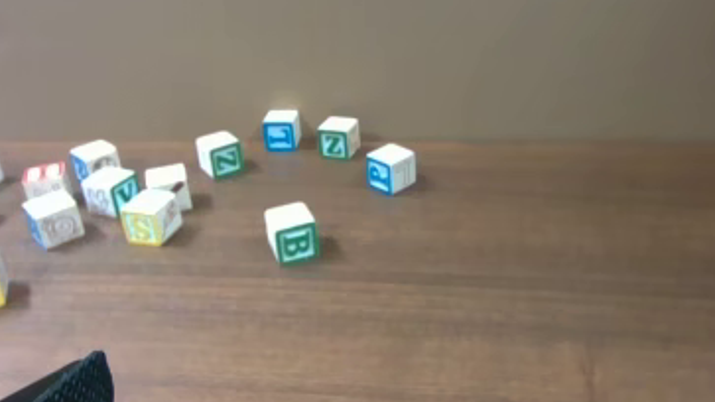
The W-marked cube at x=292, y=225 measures 3.3 cm across.
